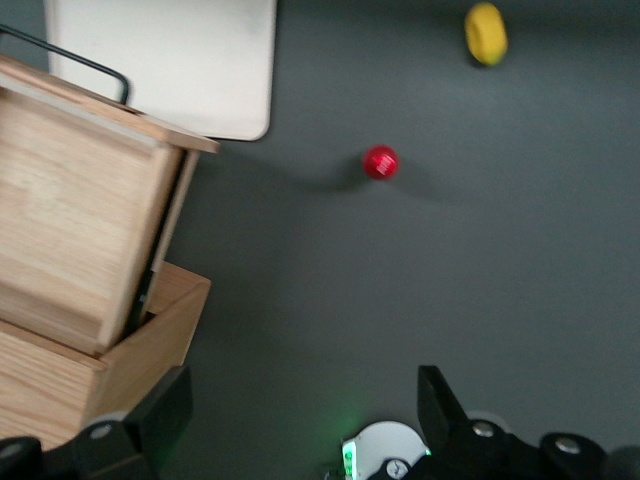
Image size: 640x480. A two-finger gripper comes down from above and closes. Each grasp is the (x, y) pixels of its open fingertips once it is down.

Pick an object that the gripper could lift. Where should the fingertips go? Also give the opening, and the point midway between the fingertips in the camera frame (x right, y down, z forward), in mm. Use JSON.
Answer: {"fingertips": [[376, 185], [383, 139]], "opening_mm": 65, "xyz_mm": [78, -109, 542]}

